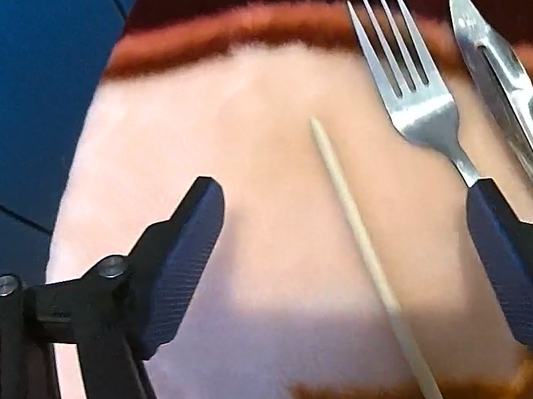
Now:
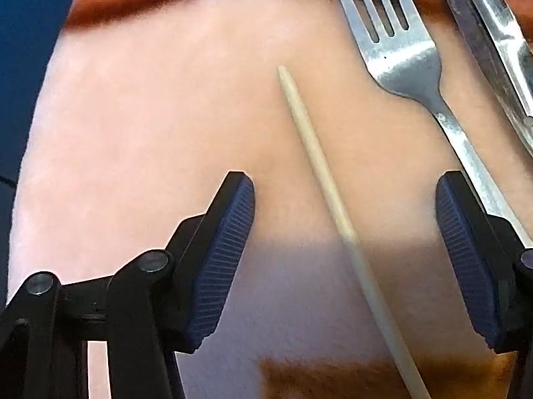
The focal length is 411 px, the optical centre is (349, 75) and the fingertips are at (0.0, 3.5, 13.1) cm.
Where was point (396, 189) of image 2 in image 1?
[420, 227]
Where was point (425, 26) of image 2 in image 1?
[444, 82]
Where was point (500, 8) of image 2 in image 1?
[511, 63]
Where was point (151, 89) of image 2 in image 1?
[190, 137]
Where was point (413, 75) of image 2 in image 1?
[433, 127]
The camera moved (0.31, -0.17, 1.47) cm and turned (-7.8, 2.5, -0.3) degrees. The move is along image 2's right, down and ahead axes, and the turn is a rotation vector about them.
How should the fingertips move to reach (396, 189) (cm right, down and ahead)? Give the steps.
Match in image 1: (420, 227)
Lens distortion: too large to triangulate
Depth ~ 12.1 cm
Right of the camera = (x - centre x) * depth / focal length = (396 - 349) * 12.1 / 411 = 1.4 cm
Down from the camera = (y - centre y) * depth / focal length = (189 - 75) * 12.1 / 411 = 3.4 cm
From the fingertips = (right, down, depth) - fingertips = (1.4, 3.4, 12.1) - (0.0, 3.5, 13.1) = (1.4, -0.1, -1.0) cm
Between the fingers? yes
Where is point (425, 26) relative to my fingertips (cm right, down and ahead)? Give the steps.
Match in image 1: (444, 82)
Lens distortion: small
Corrected for the turn = (444, 82) rotated by (7.8, -2.5, 0.3) degrees = (426, 26)
Parallax in x = 426 - 425 = 1 px, too small to triangulate
Depth ~ 14.6 cm
Right of the camera = (x - centre x) * depth / focal length = (425 - 349) * 14.6 / 411 = 2.7 cm
Down from the camera = (y - centre y) * depth / focal length = (26 - 75) * 14.6 / 411 = -1.7 cm
From the fingertips = (right, down, depth) - fingertips = (2.7, -1.7, 14.6) - (0.0, 3.5, 13.1) = (2.7, -5.2, 1.5) cm
Between the fingers? no
